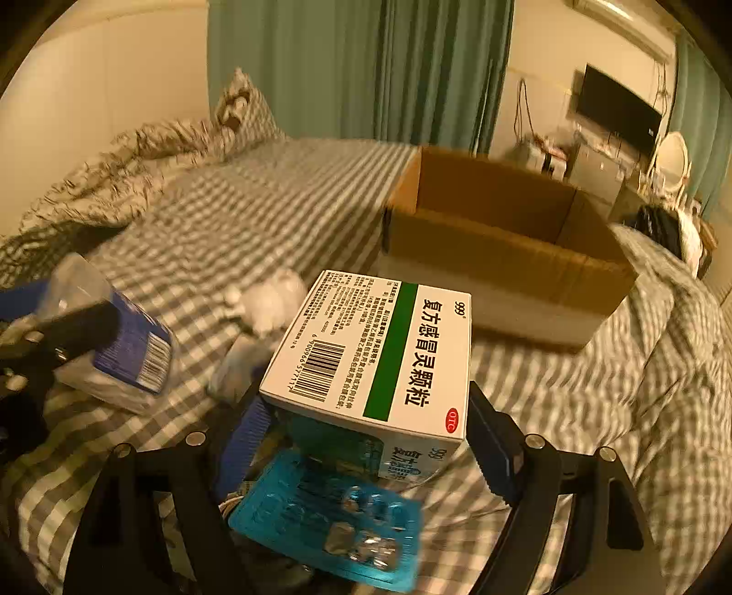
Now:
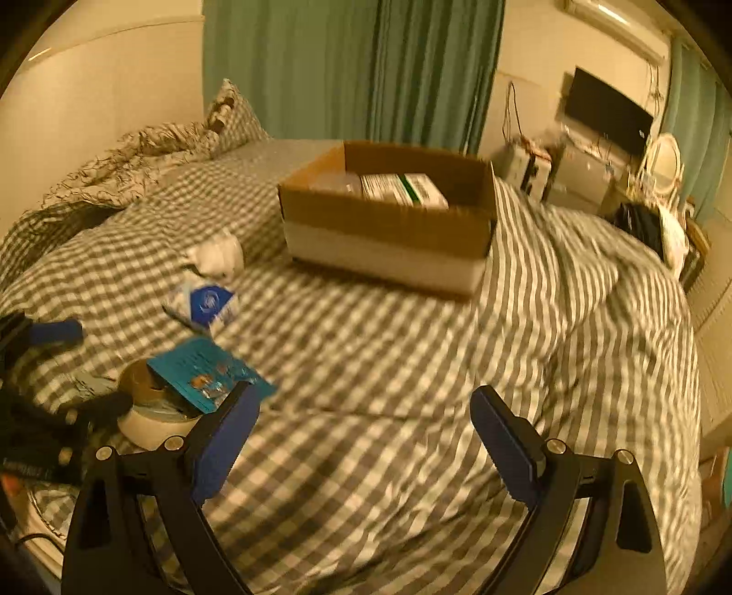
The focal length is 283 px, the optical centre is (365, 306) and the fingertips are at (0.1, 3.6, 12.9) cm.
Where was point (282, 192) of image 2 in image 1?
[391, 217]
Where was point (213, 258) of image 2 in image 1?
[270, 308]
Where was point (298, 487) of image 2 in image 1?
out of view
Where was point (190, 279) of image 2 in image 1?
[241, 344]
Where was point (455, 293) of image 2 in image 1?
[573, 346]
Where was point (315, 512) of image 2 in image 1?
out of view
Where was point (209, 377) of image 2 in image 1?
[345, 525]
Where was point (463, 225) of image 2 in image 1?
[612, 280]
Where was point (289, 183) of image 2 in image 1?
[396, 206]
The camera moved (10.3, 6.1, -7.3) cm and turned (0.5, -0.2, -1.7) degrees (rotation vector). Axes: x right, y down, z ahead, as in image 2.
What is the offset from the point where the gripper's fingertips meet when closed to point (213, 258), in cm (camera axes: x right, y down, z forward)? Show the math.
In image 1: (270, 308)
Lens distortion: too large to triangulate
Depth by eye ≈ 30.2 cm
Right of the camera ≈ -18.3 cm
Down from the camera ≈ -5.9 cm
Offset = (right, down, depth) - fingertips = (-18.3, -5.9, 30.2) - (0.1, 3.6, 12.9) = (-18.4, -9.5, 17.3) cm
Between the fingers? no
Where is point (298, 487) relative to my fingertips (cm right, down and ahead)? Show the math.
In image 1: out of view, so can't triangulate
Depth by eye ≈ 14.6 cm
Right of the camera ≈ -4.1 cm
Down from the camera ≈ 11.2 cm
Offset = (right, down, depth) - fingertips = (-4.1, 11.2, 14.6) - (0.1, 3.6, 12.9) = (-4.2, 7.6, 1.7) cm
Between the fingers? no
